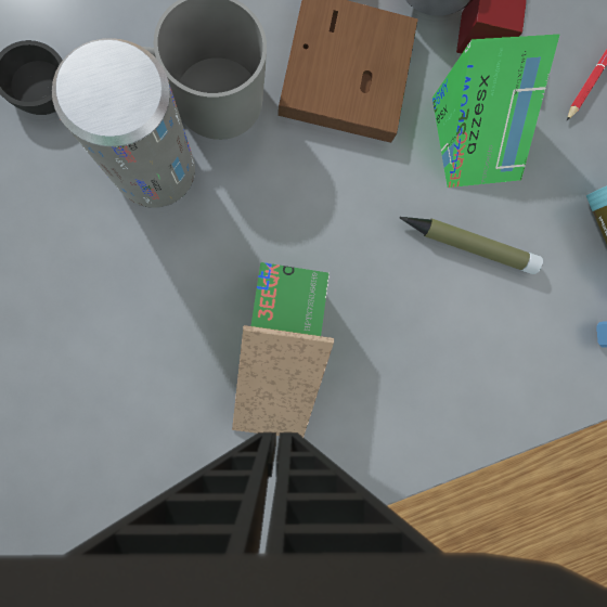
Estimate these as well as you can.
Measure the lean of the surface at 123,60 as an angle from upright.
90°

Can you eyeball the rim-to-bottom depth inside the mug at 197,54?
3 in

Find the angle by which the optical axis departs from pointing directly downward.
8°

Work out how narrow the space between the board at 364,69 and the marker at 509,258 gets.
3 in

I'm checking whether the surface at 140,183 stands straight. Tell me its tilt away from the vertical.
0°

